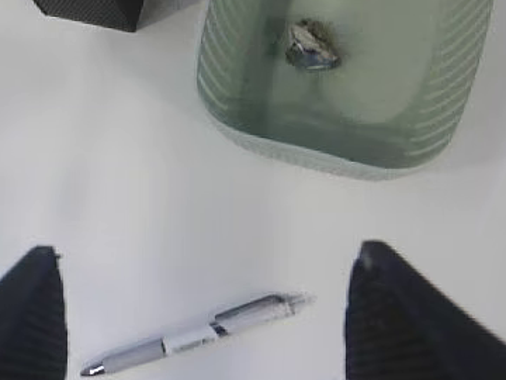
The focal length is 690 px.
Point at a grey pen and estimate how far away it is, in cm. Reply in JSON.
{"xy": [193, 335], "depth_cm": 43.1}
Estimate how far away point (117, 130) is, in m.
0.482
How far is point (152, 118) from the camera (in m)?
0.482
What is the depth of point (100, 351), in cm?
44.2
